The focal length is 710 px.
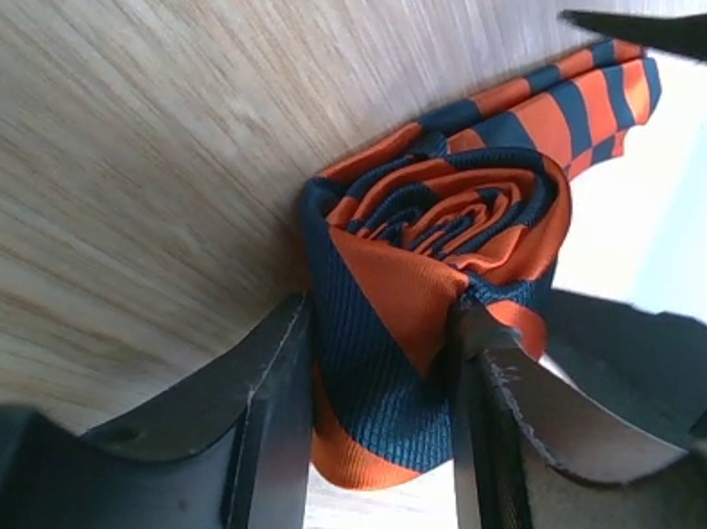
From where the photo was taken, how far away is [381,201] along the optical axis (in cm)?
14.9

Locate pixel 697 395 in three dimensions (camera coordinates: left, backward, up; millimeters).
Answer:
(-84, -169, -32)

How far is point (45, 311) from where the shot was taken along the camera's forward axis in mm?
103

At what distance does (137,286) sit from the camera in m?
0.116

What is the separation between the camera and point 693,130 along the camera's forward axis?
0.636m

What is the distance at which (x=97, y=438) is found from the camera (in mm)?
74

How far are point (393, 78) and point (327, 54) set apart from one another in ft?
0.089

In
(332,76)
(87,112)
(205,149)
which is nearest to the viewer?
(87,112)

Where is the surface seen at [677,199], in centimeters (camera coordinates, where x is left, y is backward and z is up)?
(-33.6, -70.6, 6.7)

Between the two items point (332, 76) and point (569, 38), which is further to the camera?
point (569, 38)

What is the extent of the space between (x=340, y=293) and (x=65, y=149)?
5.5cm

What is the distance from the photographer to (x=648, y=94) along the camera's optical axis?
28.8cm

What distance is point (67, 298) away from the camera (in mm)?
106

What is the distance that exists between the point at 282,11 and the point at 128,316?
0.057m

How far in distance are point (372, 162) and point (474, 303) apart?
0.142 ft

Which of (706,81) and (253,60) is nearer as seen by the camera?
(253,60)

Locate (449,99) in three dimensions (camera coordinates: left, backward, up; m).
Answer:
(-0.026, -0.185, 0.044)

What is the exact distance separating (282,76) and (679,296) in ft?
2.122

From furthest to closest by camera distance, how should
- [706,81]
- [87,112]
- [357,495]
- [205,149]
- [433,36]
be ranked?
[706,81] > [357,495] > [433,36] > [205,149] > [87,112]

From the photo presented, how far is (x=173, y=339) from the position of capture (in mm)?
129

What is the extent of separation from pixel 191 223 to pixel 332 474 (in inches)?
2.17

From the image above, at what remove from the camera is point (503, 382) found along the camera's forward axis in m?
0.095

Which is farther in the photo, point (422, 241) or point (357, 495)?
point (357, 495)
